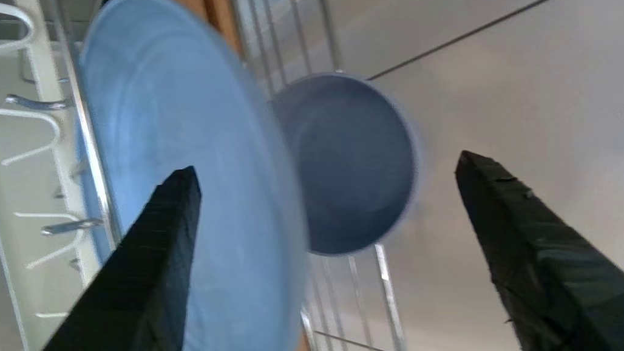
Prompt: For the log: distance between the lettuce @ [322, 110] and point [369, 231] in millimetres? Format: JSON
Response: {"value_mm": null}

Prompt: Between point [623, 144] and point [494, 57], which is at greater depth? Format: JSON
Response: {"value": "point [494, 57]"}

Prompt: Find the depth of the blue-grey bowl. (Unit: millimetres) Format: JSON
Response: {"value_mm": 239}

